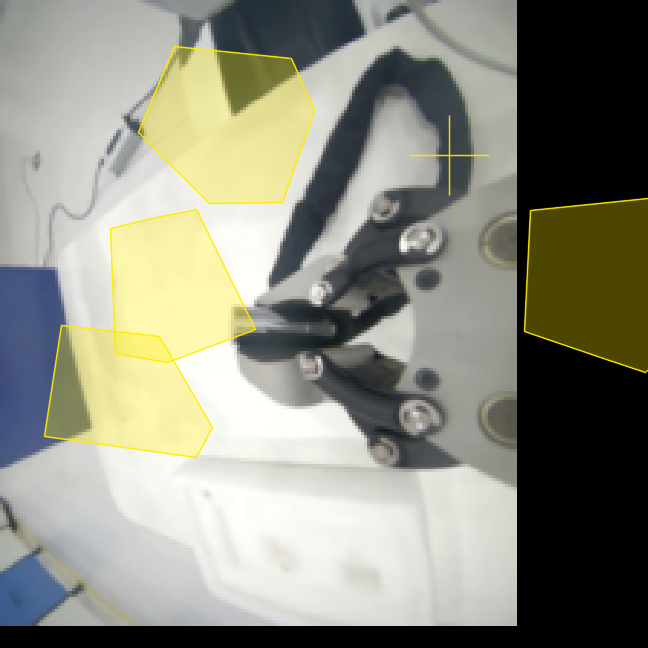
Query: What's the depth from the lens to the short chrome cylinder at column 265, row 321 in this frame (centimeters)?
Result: 11.5 centimeters
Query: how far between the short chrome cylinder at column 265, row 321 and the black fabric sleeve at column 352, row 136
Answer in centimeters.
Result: 19.6 centimeters
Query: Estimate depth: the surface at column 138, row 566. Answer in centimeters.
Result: 175.1 centimeters
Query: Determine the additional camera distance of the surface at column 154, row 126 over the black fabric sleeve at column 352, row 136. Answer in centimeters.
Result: 91.3 centimeters
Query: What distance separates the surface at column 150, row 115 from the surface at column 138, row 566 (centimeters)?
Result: 314.5 centimeters
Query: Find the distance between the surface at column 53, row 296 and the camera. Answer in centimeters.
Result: 52.4 centimeters
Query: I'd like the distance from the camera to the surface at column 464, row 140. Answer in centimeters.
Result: 16.0 centimeters
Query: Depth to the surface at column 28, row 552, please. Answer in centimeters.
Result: 332.8 centimeters
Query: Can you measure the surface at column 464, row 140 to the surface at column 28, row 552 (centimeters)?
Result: 653.4 centimeters
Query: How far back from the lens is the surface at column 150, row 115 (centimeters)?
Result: 111.3 centimeters
